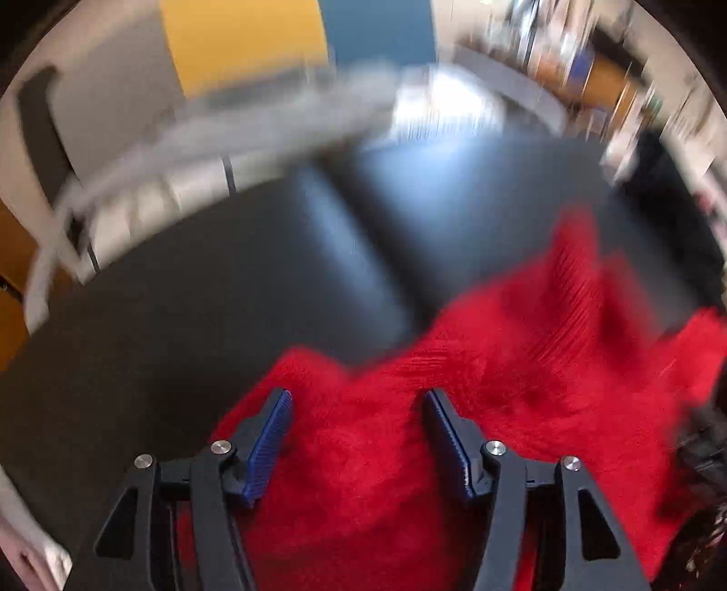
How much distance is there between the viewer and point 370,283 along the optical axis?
17.2cm

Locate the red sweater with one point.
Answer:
(523, 387)

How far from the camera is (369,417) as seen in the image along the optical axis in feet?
0.371

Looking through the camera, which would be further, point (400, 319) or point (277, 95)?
point (277, 95)

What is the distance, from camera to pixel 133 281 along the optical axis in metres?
0.178

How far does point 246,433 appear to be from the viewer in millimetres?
83

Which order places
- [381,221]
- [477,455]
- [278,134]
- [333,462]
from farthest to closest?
1. [278,134]
2. [381,221]
3. [333,462]
4. [477,455]

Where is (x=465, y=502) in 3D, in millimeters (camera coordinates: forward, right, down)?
(62, 30, 52)

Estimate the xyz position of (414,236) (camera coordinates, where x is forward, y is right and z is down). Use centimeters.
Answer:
(18.7, 3.9, -5.6)

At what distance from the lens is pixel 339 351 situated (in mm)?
155

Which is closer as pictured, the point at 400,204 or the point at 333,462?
the point at 333,462

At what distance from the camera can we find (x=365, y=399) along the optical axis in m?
0.118

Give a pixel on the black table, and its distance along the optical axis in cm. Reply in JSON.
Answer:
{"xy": [182, 318], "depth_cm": 16.4}

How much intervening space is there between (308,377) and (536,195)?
25.4 cm

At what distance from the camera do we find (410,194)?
20.4cm

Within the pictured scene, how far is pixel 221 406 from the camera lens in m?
0.142

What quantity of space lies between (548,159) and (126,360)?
1.543 feet

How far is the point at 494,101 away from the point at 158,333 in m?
0.795

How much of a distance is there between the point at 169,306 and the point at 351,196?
0.160 metres
